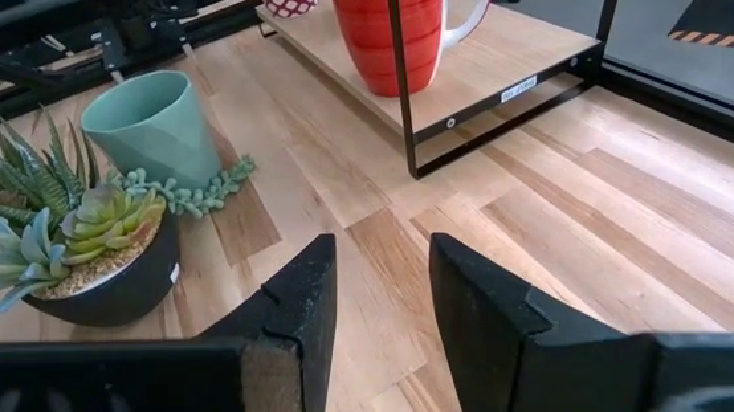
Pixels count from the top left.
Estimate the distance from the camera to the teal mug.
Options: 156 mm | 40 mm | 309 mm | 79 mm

309 mm

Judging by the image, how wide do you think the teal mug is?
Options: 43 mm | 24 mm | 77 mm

77 mm

